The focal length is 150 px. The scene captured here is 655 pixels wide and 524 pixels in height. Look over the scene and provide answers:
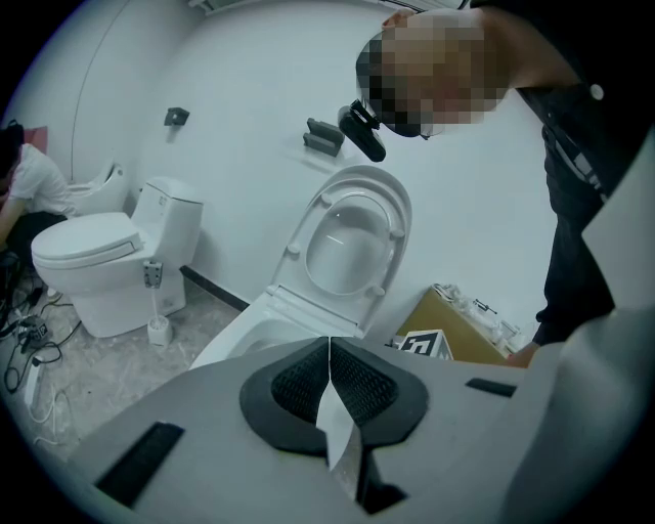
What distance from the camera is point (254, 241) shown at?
2.504 feet

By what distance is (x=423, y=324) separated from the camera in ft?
2.36

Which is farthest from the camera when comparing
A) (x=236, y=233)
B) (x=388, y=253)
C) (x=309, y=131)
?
(x=236, y=233)

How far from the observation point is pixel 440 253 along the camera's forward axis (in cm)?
68.9

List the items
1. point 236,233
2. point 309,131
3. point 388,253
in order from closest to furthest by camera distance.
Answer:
point 388,253 < point 309,131 < point 236,233

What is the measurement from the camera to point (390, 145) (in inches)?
22.67

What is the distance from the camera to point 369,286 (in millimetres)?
482

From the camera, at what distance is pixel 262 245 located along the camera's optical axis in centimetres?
76.4

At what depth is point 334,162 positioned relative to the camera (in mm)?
629

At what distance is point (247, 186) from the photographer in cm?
69.5

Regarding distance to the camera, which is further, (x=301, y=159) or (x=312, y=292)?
(x=301, y=159)

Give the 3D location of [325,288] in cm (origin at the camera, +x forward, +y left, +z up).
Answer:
(54.3, 0.9, -9.4)

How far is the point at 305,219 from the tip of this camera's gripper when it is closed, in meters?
0.42

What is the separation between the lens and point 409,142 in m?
0.56

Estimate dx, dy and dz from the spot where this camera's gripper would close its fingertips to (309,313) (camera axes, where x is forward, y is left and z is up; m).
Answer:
(0.368, 0.068, -0.114)

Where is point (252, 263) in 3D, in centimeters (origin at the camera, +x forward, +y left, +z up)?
(79.8, 41.9, -1.0)

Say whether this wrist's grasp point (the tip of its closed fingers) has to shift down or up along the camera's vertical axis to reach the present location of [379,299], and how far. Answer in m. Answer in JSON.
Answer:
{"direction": "down", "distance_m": 0.071}

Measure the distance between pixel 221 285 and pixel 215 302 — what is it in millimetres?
130

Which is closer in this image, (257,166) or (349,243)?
(349,243)

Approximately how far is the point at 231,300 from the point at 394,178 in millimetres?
1088

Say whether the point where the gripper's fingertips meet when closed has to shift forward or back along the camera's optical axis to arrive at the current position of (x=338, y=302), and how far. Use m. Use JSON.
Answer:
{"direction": "forward", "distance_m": 0.384}

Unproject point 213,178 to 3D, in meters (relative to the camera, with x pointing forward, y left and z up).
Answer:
(0.697, 0.657, 0.477)

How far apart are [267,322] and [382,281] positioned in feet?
1.23

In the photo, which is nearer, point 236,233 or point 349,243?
point 349,243

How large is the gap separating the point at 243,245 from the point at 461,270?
1.21 meters

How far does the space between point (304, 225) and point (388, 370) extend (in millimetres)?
462

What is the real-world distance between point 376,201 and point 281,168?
0.50 meters
